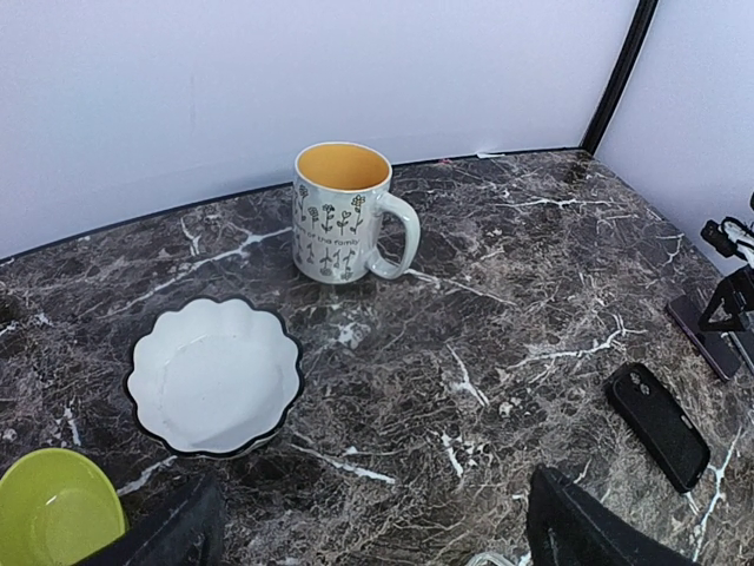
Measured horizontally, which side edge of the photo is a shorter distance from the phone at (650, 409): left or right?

right

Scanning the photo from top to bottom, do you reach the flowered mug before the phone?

yes

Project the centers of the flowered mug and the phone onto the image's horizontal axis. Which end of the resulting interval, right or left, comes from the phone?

right

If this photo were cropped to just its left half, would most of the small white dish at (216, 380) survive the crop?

yes

